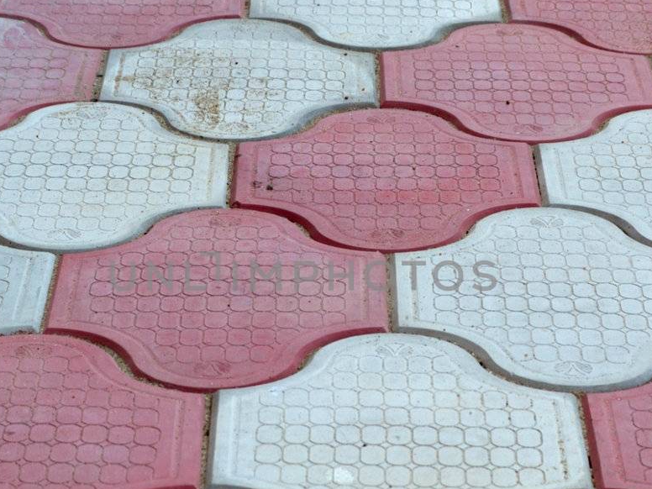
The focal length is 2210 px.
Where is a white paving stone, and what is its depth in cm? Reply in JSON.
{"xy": [397, 446], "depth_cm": 130.3}
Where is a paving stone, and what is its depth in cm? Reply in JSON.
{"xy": [11, 449], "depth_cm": 129.7}
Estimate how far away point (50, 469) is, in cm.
128.5
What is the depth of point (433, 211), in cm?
150.6
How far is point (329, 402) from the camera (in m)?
1.33
